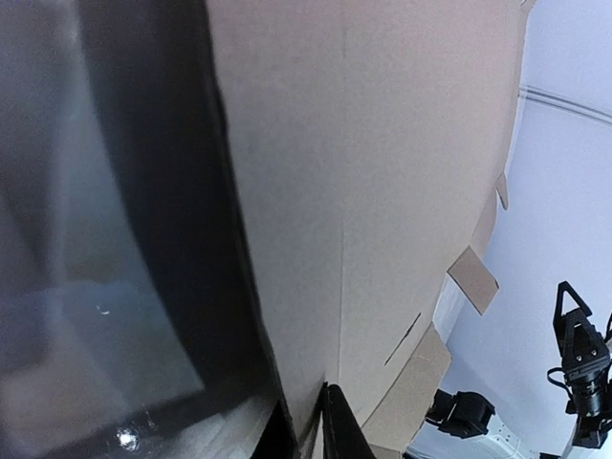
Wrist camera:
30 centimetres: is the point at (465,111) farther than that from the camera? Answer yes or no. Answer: no
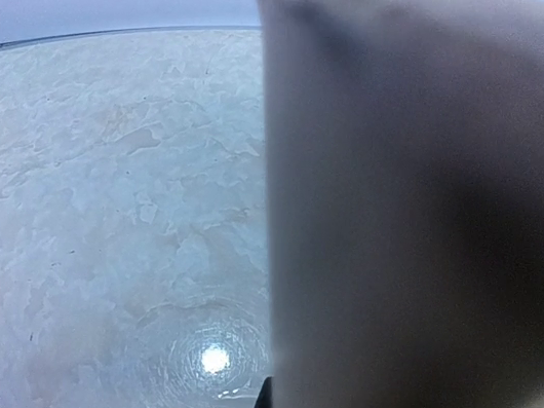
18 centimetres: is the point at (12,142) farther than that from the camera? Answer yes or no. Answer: yes
